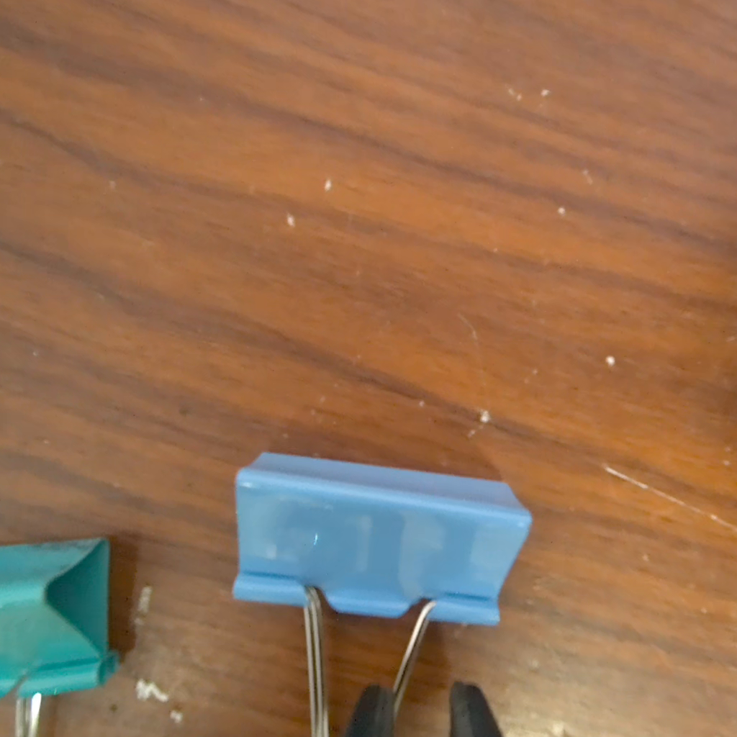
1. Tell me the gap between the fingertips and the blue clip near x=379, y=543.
approximately 28 mm
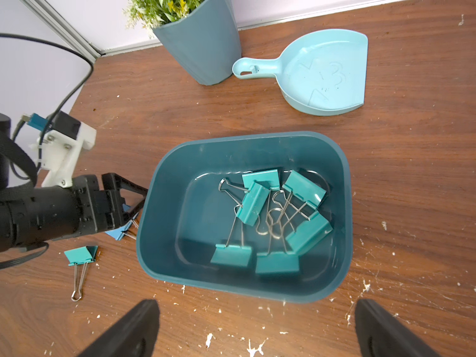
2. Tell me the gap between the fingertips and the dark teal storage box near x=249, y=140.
approximately 199 mm
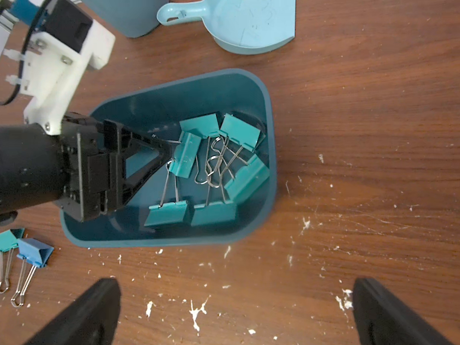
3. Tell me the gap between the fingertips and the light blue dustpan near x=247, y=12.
approximately 375 mm
